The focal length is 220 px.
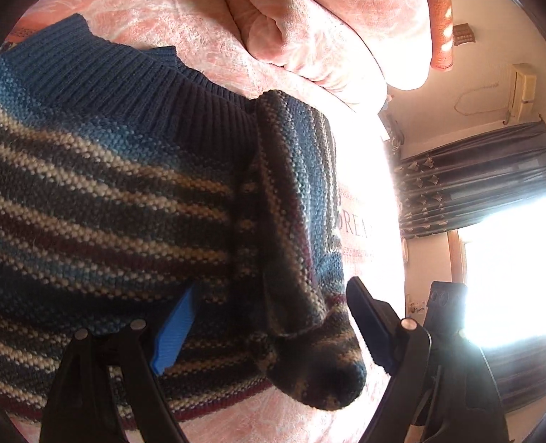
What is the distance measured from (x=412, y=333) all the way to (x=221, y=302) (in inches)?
4.20

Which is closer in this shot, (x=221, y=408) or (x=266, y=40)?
(x=221, y=408)

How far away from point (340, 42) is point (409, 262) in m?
2.41

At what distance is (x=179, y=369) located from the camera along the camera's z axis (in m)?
0.10

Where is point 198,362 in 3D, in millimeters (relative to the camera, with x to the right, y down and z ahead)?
(-46, 86, 109)

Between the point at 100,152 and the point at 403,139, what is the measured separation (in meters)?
2.62

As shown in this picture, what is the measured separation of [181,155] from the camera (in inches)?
4.71

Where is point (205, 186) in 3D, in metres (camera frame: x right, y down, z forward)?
(-0.041, -0.021, 0.128)

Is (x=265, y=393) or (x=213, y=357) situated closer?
(x=213, y=357)

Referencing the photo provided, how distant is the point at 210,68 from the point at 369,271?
445mm

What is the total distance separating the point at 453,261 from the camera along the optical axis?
1.72m

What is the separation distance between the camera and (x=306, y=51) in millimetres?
263

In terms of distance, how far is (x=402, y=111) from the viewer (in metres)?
1.82

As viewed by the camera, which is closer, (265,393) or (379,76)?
(265,393)

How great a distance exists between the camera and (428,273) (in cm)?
188.9

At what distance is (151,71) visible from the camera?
0.12 metres

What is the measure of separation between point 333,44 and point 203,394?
0.46 metres

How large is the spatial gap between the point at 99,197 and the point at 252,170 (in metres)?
0.10

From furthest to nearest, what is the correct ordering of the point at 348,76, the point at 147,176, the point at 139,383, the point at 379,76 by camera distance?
the point at 379,76 → the point at 348,76 → the point at 147,176 → the point at 139,383

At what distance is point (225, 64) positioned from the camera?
21.5 centimetres

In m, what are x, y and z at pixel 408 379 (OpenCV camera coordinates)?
(0.042, 0.048, 0.045)

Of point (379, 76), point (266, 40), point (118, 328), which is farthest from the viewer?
point (379, 76)

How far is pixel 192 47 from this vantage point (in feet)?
0.59
